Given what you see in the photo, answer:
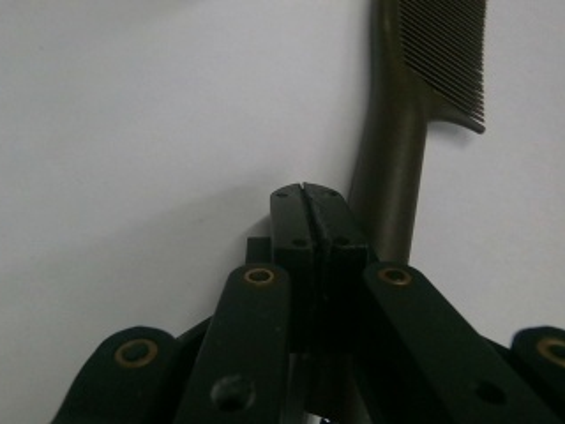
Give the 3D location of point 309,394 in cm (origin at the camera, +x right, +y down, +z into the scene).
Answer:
(0.6, 4.0, 8.5)

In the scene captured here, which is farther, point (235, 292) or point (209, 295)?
point (209, 295)

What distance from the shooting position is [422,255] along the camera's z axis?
129 mm

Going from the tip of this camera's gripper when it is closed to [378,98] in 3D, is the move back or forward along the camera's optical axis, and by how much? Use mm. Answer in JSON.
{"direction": "forward", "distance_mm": 19}

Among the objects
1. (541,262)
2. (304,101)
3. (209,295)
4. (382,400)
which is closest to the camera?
(382,400)

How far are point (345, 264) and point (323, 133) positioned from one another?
6.1cm

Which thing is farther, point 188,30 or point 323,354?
point 188,30

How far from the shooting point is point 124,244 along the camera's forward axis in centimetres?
9.7

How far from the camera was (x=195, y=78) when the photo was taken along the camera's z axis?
11.5cm

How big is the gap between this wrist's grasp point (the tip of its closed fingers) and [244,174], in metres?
0.02

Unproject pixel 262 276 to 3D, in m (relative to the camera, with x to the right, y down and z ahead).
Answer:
(-0.004, 0.012, 0.073)

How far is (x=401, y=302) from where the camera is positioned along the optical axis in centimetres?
6.7

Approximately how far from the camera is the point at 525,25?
0.18 metres

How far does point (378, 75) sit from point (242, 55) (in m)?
0.05

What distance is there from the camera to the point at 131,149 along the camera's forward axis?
0.339 feet

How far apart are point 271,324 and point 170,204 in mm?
56

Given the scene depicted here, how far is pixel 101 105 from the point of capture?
0.339 feet

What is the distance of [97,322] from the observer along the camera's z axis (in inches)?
3.58

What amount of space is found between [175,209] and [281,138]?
0.132 feet

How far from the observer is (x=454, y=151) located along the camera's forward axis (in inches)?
5.71

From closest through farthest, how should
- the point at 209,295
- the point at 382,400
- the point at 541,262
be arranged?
the point at 382,400 < the point at 209,295 < the point at 541,262

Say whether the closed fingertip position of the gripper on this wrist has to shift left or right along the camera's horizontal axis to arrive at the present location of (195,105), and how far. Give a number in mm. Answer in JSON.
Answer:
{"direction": "left", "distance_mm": 30}

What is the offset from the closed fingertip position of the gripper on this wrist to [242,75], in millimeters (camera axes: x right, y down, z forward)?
(-17, -45, 9)

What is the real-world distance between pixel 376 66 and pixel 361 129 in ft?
0.08

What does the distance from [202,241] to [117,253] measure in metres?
0.02

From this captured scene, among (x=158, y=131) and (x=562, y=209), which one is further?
(x=562, y=209)

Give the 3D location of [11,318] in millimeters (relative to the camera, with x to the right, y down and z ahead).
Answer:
(-63, 25, 85)
